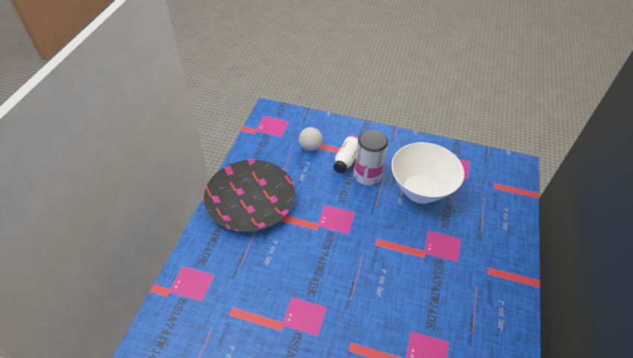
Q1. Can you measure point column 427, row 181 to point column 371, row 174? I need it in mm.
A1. 141mm

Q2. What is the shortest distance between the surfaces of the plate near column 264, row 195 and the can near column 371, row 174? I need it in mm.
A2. 146mm

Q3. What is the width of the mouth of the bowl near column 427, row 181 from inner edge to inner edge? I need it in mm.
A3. 153mm

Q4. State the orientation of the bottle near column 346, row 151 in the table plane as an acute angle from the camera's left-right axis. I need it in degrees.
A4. 65 deg

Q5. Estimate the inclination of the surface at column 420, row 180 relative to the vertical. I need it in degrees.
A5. 90 deg

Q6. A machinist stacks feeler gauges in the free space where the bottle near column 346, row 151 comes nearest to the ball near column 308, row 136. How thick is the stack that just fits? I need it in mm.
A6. 48mm

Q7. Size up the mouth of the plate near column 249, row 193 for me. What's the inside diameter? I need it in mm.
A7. 198mm

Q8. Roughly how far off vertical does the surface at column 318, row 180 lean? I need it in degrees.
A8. 90 deg

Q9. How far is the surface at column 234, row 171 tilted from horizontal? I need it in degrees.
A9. 31 deg

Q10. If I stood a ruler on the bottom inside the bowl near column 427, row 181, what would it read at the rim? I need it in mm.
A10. 72mm

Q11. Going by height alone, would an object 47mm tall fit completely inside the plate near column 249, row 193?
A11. no

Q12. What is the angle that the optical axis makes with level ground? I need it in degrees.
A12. 50 deg

